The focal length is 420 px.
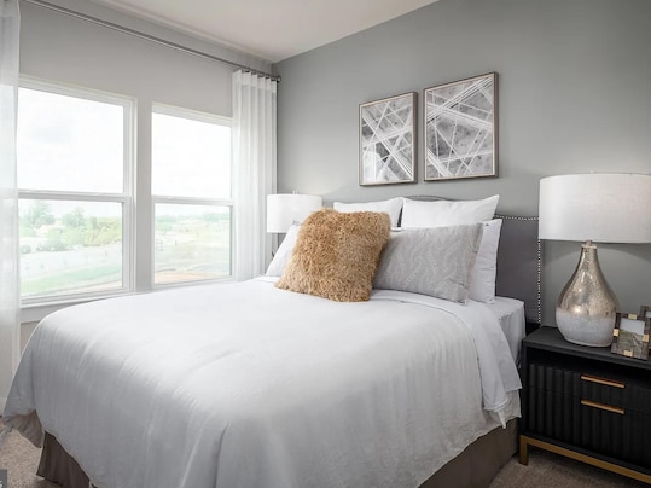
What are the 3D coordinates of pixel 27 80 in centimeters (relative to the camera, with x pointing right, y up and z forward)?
(-195, 107, 269)

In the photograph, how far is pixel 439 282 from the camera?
208 centimetres

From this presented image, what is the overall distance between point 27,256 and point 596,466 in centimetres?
351

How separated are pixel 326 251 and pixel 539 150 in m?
1.42

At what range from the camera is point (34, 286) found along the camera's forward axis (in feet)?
9.24

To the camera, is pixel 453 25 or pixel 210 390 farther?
pixel 453 25

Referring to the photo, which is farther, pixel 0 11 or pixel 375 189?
pixel 375 189

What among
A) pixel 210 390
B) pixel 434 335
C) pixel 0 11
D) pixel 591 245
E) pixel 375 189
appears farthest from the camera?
pixel 375 189

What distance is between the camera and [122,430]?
1.22 m

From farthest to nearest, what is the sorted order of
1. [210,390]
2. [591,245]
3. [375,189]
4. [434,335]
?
[375,189], [591,245], [434,335], [210,390]

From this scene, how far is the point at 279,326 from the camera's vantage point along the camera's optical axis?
156cm

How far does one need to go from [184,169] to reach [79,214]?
93 centimetres

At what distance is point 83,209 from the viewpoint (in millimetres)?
3040

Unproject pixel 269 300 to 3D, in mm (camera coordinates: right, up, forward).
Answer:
(-276, -277, 2083)

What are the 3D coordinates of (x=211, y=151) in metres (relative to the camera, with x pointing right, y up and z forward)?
(-1.03, 0.84, 3.80)

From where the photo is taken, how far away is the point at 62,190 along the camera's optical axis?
115 inches

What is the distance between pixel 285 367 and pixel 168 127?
9.60 feet

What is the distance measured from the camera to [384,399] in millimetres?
1277

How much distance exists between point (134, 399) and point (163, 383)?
131mm

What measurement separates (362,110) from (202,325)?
7.95 ft

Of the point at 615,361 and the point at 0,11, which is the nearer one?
the point at 615,361

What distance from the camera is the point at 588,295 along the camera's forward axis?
201 centimetres

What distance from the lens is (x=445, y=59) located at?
2.94 metres
